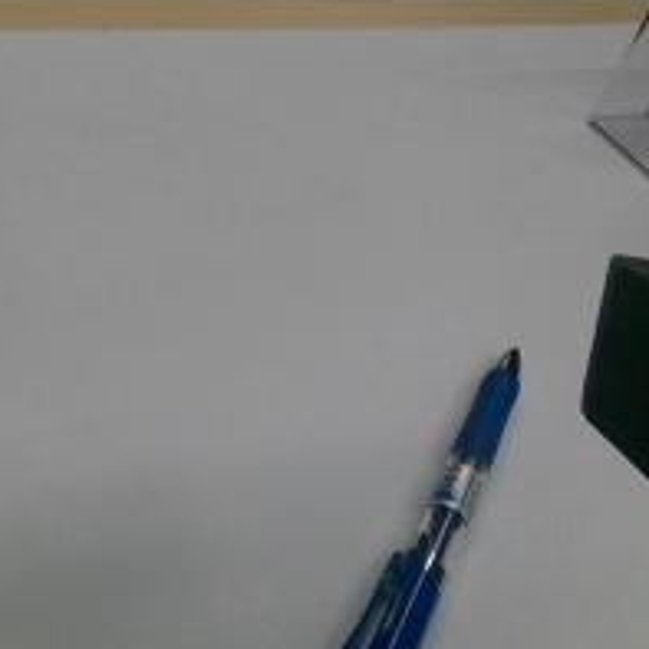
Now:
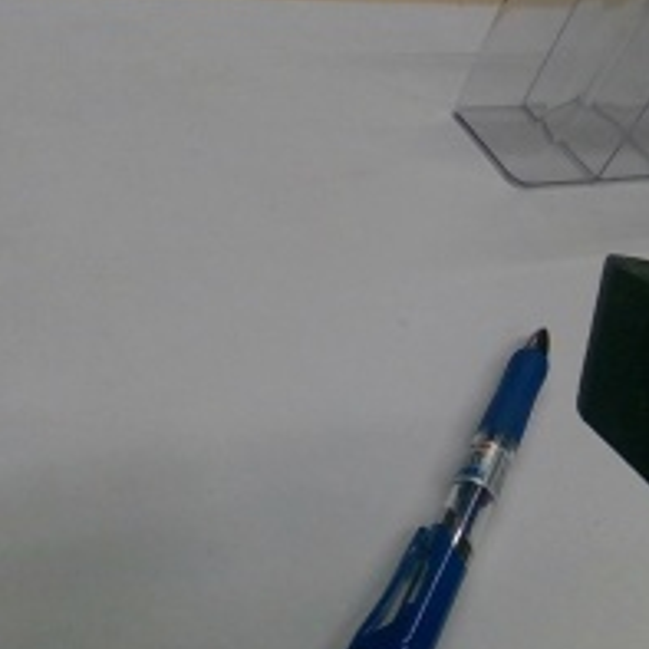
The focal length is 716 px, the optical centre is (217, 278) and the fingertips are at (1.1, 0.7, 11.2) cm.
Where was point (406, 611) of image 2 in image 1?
[381, 637]
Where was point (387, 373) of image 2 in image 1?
[362, 399]
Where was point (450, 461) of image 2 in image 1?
[425, 484]
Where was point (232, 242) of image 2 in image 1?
[209, 273]
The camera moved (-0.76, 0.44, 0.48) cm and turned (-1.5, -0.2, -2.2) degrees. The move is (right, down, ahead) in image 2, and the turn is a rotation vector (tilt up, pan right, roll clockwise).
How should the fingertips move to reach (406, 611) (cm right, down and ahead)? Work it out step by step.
Same point in image 1: (381, 637)
Lens distortion: small
Without the rotation = (381, 637) rotated by (1.5, 0.2, 2.2) degrees = (368, 620)
Disparity in x = 368 - 406 = -38 px
Pixels from centre = 368 - 217 = 151 px
Depth = (focal length * move right - pixels from centre * move ahead) / disparity = (716 * (-0.76) - 151 * 0.48) / (-38) = (-544.16 - 72.48) / (-38) = -616.64 / (-38) = 16.2 cm
Right of the camera = (x - centre x) * depth / focal length = (406 - 217) * 16.2 / 716 = 4.3 cm
Down from the camera = (y - centre y) * depth / focal length = (611 - 278) * 16.2 / 716 = 7.5 cm
Offset = (right, down, depth) - fingertips = (4.3, 7.5, 16.2) - (1.1, 0.7, 11.2) = (3.2, 6.8, 5.0) cm
Is that point where the fingertips would close? no
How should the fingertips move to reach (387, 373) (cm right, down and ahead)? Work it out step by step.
Same point in image 1: (362, 399)
Lens distortion: small
Without the rotation = (362, 399) rotated by (1.5, 0.2, 2.2) degrees = (360, 385)
Disparity in x = 360 - 387 = -27 px
Pixels from centre = 360 - 217 = 143 px
Depth = (focal length * move right - pixels from centre * move ahead) / disparity = (716 * (-0.76) - 143 * 0.48) / (-27) = (-544.16 - 68.64) / (-27) = -612.8 / (-27) = 22.7 cm
Right of the camera = (x - centre x) * depth / focal length = (387 - 217) * 22.7 / 716 = 5.4 cm
Down from the camera = (y - centre y) * depth / focal length = (373 - 278) * 22.7 / 716 = 3.0 cm
Offset = (right, down, depth) - fingertips = (5.4, 3.0, 22.7) - (1.1, 0.7, 11.2) = (4.3, 2.3, 11.5) cm
Is that point where the fingertips would close? no
